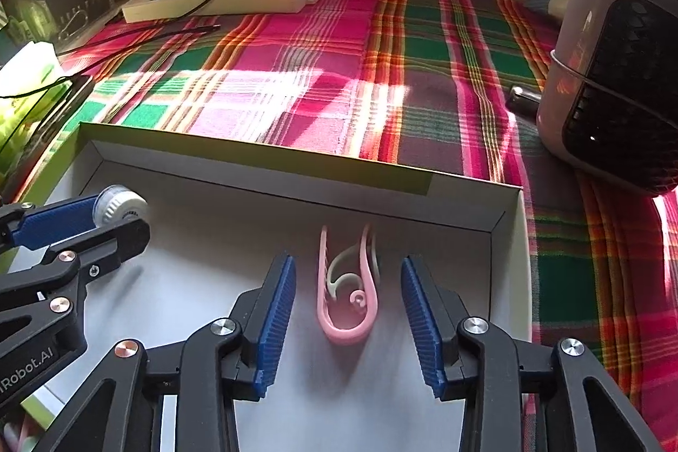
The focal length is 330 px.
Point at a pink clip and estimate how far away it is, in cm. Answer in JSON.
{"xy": [346, 320], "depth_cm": 11.3}
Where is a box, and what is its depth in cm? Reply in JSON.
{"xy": [349, 435], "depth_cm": 9.5}
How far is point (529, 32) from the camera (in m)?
0.28
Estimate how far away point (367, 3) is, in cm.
31.0
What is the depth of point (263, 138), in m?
0.19
